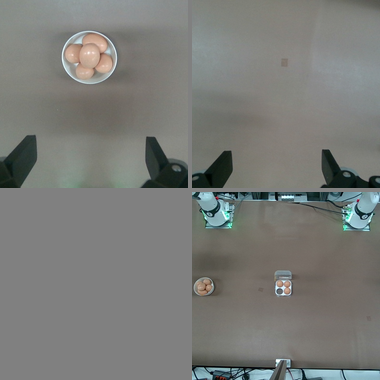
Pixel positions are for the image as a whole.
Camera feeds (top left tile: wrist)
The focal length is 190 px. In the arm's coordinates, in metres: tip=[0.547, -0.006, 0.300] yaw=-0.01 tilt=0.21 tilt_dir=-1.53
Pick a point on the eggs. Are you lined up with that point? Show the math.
Eggs: at (89, 55)
Spot straight below the gripper: (97, 65)
Offset right in the image ≈ -0.015 m
Offset up in the image ≈ 0.023 m
Image right, in the arm's axes = (cos(yaw), sin(yaw)) = (cos(-0.01), sin(-0.01)) = (1.000, -0.010)
Image up, in the arm's axes = (-sin(yaw), cos(yaw)) = (0.010, 1.000)
Move = offset right × image right + offset up × image up = -0.015 × (1.000, -0.010) + 0.023 × (0.010, 1.000) = (-0.015, 0.023) m
Goal = tip + move = (0.547, -0.006) + (-0.015, 0.023) = (0.532, 0.017) m
Distance to move = √((-0.015)² + 0.023²) = 0.027 m
Lined up (within 0.02 m)? 0.027 ≥ 0.02, so no
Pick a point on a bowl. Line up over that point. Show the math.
Bowl: at (111, 70)
Spot straight below the gripper: (97, 65)
Offset right in the image ≈ 0.030 m
Offset up in the image ≈ -0.020 m
Image right, in the arm's axes = (cos(yaw), sin(yaw)) = (cos(-0.01), sin(-0.01)) = (1.000, -0.010)
Image up, in the arm's axes = (-sin(yaw), cos(yaw)) = (0.010, 1.000)
Move = offset right × image right + offset up × image up = 0.030 × (1.000, -0.010) + (-0.020) × (0.010, 1.000) = (0.030, -0.020) m
Goal = tip + move = (0.547, -0.006) + (0.030, -0.020) = (0.577, -0.026) m
Distance to move = √(0.030² + (-0.020)²) = 0.036 m
Lined up already (within 0.02 m)? 0.036 ≥ 0.02, so no
